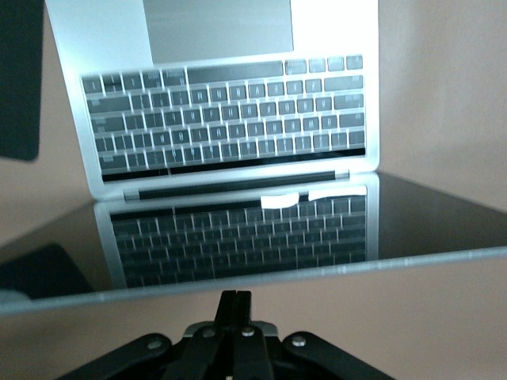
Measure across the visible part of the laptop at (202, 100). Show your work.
True size ~ 30.3 cm
Edges: (70, 100), (378, 100)
Size in pixels = 378 - 70 = 308 px
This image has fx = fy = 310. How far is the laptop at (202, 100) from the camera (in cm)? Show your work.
Depth = focal length * true size / size in pixels = 310 * 30.3 / 308 = 30.5 cm
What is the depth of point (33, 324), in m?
0.345
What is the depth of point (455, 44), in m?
0.309
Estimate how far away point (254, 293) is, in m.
0.355
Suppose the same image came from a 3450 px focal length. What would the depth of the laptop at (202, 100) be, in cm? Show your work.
Depth = focal length * true size / size in pixels = 3450 * 30.3 / 308 = 339.4 cm
